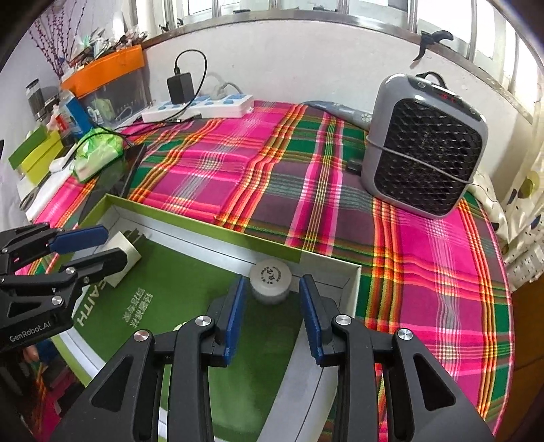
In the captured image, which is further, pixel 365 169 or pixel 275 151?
pixel 275 151

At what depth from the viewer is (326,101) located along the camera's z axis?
0.366 meters

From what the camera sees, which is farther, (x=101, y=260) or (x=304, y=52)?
(x=304, y=52)

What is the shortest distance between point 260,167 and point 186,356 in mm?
202

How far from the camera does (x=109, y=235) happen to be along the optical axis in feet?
0.573

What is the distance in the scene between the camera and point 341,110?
1.028 feet

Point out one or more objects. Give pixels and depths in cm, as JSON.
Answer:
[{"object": "grey fan heater", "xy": [423, 146], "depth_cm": 13.0}, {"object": "small round white jar", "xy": [271, 279], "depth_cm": 12.8}]

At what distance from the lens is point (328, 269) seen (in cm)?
12.7

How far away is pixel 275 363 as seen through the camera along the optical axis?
0.111 metres

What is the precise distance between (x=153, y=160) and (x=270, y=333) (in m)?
0.267

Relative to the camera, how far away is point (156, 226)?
16.5 cm

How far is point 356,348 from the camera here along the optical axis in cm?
6.0

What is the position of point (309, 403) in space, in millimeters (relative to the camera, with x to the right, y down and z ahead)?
(24, 107, 93)

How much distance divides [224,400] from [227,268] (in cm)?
9.6

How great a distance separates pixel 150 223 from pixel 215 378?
0.458ft

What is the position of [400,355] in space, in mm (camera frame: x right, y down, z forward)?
(46, 45, 53)

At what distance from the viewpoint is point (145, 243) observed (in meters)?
0.167

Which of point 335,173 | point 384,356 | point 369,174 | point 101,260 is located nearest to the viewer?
point 384,356
